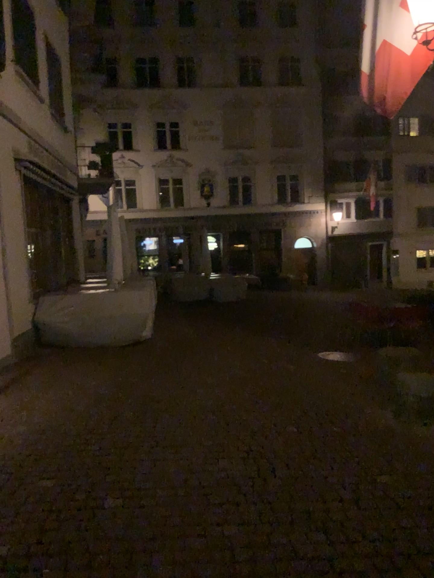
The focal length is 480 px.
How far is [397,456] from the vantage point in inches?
140

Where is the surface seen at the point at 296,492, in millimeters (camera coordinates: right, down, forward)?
(502, 1316, 3037)

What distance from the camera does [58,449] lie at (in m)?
3.73

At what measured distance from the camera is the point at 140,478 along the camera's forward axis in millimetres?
3227

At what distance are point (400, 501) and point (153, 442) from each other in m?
1.86

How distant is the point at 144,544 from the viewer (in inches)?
98.5

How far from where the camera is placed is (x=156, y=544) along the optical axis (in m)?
2.50

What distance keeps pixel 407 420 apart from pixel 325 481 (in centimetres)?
142

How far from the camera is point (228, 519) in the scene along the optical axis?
272 cm

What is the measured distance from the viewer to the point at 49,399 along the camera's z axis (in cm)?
497

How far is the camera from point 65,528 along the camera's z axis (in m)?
2.67

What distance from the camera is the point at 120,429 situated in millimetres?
4141

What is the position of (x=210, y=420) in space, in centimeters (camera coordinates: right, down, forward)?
(-5, 124, 438)

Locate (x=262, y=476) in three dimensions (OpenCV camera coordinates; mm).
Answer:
(311, 1306, 3258)
